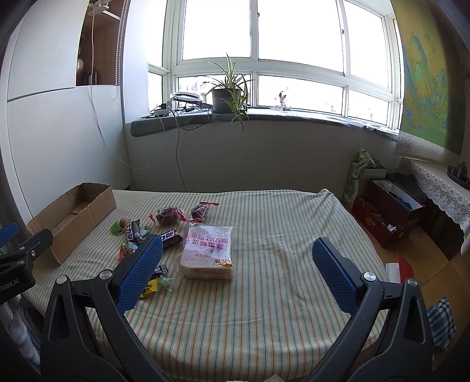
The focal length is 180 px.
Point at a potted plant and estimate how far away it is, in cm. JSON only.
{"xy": [237, 96], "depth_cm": 64.7}
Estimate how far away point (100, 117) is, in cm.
55.2
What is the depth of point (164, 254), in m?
0.292
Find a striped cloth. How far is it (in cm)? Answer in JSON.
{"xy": [276, 318], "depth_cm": 18.4}
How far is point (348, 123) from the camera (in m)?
0.731
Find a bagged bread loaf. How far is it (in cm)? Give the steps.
Position in the image: (206, 252)
Edges: (182, 250), (230, 251)
Size in the image = √((230 - 182)² + (251 - 250)²) = 48 px
Real size ≈ 7.1 cm
Depth = focal length · real size / size in the image = 180 · 7.1 / 48 = 26.6 cm
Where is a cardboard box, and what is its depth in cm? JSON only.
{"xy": [377, 195], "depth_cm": 65.3}
